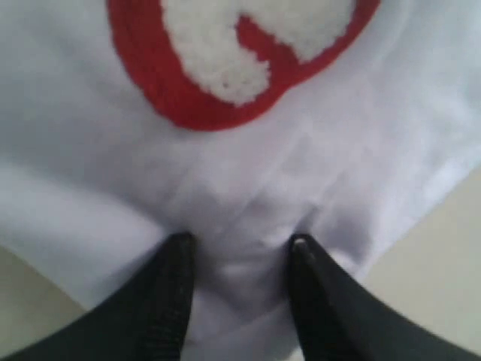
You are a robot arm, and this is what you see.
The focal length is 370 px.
Tell me how far it is between the logo seen at x=195, y=98 and pixel x=230, y=313.
Answer:
Taking depth into account, the logo seen at x=195, y=98 and pixel x=230, y=313 are 3.0 in apart.
Checking: how far is the logo seen at x=195, y=98 from my camera right now?
Answer:
From the viewpoint of this photo, the logo seen at x=195, y=98 is 3.4 in away.
How far from the camera would you say pixel x=72, y=247 is?
Answer:
Pixel x=72, y=247 sits 3.8 in from the camera.
Estimate the distance from the camera to pixel x=310, y=193.
Answer:
The distance from the camera to pixel x=310, y=193 is 4.4 in.
I need the actual distance from pixel x=72, y=247 to pixel x=463, y=315, not the on-screen one.
Answer:
The actual distance between pixel x=72, y=247 and pixel x=463, y=315 is close to 6.3 in.
What distance separates pixel x=134, y=142 from the camera?
Answer:
The camera is separated from pixel x=134, y=142 by 3.6 in.
For this image, determine the depth of pixel x=448, y=338.
Answer:
The camera is separated from pixel x=448, y=338 by 6.4 in.
I need to know: is pixel x=463, y=315 nearer the camera than pixel x=230, y=313 is?
Answer:
No
